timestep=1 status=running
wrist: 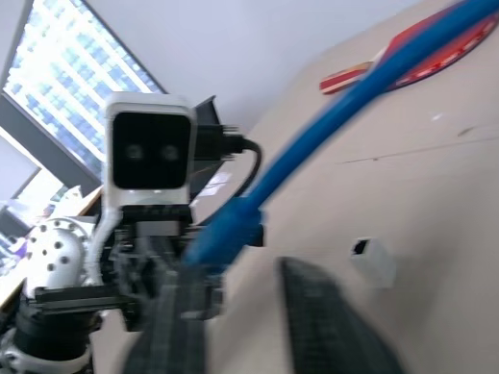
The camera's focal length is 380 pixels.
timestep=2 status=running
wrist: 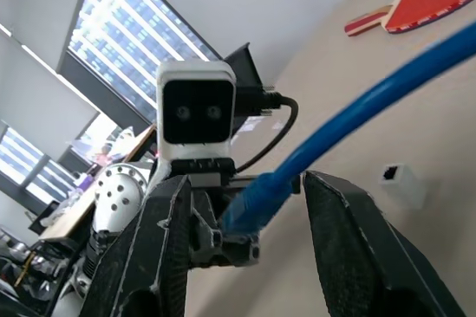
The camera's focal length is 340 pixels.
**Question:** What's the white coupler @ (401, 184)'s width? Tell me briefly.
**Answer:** Probably around 2.3 cm.

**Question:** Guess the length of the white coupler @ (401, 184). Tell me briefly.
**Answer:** That's around 3.8 cm.

